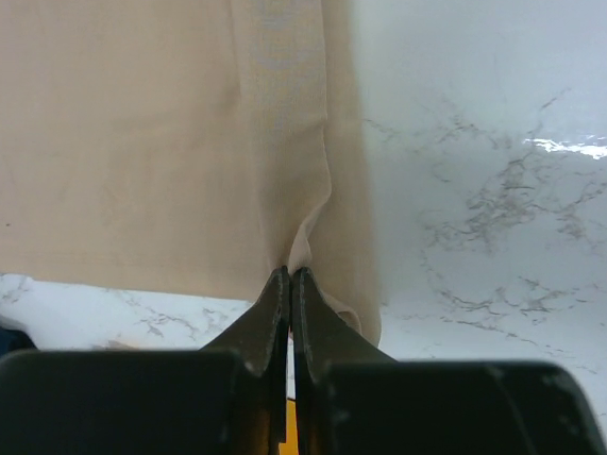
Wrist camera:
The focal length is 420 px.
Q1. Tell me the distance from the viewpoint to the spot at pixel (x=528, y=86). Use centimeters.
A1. The camera is 15.1 cm from the spot at pixel (x=528, y=86).

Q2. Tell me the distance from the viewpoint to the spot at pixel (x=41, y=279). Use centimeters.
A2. The camera is 31.7 cm from the spot at pixel (x=41, y=279).

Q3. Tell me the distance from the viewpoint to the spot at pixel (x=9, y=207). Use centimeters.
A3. The camera is 30.3 cm from the spot at pixel (x=9, y=207).

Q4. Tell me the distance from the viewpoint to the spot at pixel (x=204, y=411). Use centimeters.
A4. The camera is 3.2 cm from the spot at pixel (x=204, y=411).

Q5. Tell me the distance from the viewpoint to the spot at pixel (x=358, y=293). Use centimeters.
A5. The camera is 20.6 cm from the spot at pixel (x=358, y=293).

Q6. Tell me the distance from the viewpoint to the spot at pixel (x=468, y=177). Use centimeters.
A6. The camera is 17.0 cm from the spot at pixel (x=468, y=177).

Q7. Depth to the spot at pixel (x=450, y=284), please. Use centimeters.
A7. That's 18.9 cm.

